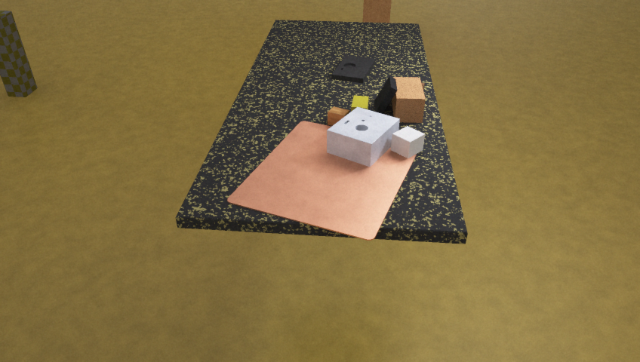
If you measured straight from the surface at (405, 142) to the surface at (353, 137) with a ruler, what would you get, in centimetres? 11.1
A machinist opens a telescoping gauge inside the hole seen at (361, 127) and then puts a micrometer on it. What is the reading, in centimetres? 2.7
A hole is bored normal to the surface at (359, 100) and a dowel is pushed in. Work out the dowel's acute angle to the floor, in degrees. 90
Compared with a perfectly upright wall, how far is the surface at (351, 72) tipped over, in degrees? 89
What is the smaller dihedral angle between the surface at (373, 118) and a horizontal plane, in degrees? 0
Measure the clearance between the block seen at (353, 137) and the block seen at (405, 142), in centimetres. 0.6
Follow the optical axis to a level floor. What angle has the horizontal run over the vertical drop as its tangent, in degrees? 55
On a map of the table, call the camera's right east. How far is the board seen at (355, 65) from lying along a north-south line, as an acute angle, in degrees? 18
